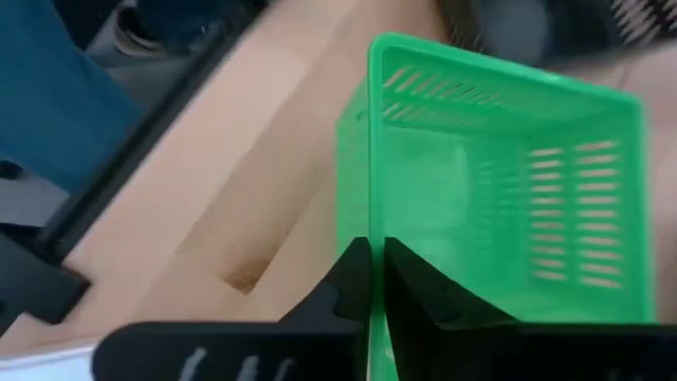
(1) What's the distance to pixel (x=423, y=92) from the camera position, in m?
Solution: Approximately 0.146 metres
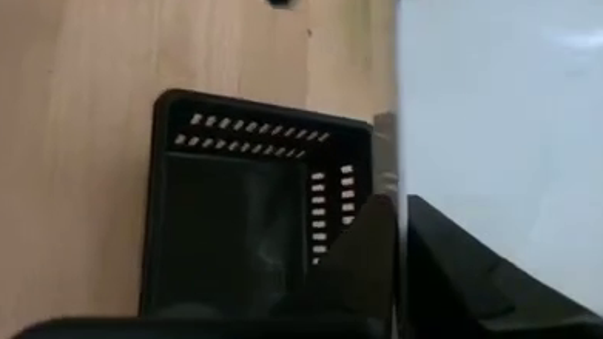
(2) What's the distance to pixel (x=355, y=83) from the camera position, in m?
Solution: Approximately 0.328 metres
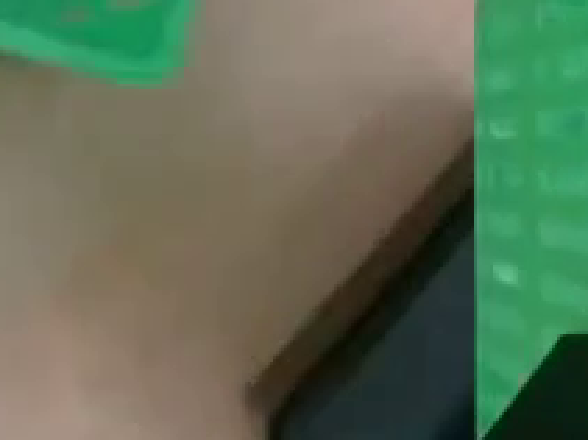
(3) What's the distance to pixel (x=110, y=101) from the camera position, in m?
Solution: Approximately 0.225 metres
